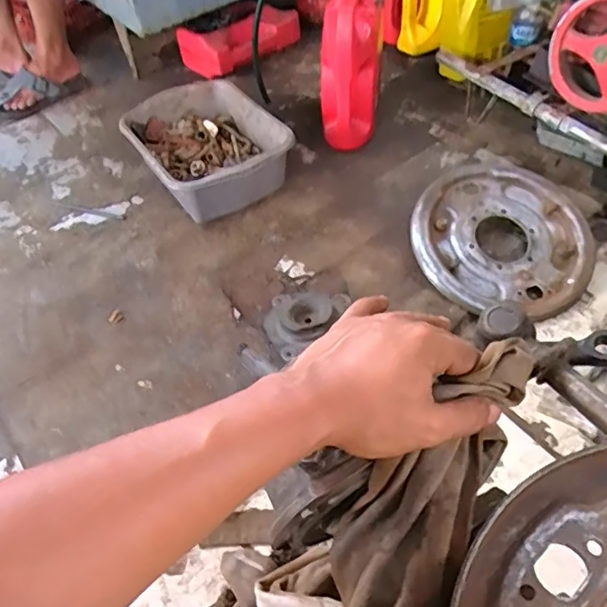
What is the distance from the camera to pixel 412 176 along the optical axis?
3.609 ft

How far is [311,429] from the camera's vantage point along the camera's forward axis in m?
0.294

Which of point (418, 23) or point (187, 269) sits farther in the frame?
point (418, 23)

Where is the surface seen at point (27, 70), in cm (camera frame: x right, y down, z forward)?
(-61.5, -51.6, 123.1)

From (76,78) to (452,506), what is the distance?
1.340m

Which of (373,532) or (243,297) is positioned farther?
(243,297)

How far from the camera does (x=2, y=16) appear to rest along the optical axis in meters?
1.175

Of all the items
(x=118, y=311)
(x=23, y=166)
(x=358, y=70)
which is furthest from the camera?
(x=23, y=166)

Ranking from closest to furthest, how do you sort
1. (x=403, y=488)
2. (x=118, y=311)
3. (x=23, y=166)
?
1. (x=403, y=488)
2. (x=118, y=311)
3. (x=23, y=166)

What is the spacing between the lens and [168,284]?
3.265 ft

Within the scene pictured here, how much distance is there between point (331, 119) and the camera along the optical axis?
112.4 centimetres

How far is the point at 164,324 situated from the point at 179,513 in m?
0.642

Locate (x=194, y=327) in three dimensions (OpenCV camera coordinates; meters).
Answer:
(-0.174, 0.040, 0.873)

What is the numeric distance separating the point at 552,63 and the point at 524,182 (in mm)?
198

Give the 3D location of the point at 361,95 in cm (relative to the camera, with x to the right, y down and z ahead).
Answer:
(10.8, -39.2, 107.4)

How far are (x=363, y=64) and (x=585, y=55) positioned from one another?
0.358 metres

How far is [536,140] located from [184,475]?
110.3 centimetres

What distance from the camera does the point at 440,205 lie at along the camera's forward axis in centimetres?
94.8

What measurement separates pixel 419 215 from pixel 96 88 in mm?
908

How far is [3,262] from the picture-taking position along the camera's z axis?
1020mm

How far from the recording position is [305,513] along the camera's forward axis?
1.201 feet

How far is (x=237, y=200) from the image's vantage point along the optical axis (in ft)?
3.403

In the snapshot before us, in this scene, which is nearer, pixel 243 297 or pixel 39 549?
pixel 39 549
